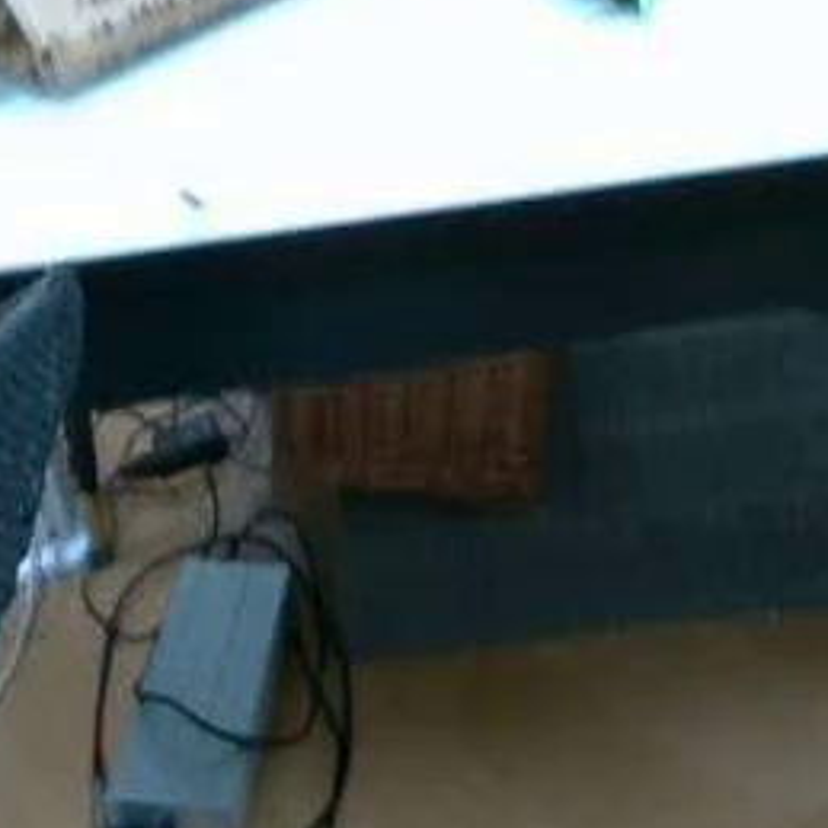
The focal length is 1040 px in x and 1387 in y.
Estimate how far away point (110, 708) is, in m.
1.161
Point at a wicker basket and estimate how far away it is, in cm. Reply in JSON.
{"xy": [458, 433], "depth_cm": 113.7}
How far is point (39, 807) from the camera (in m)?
1.085
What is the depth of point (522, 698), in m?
1.130
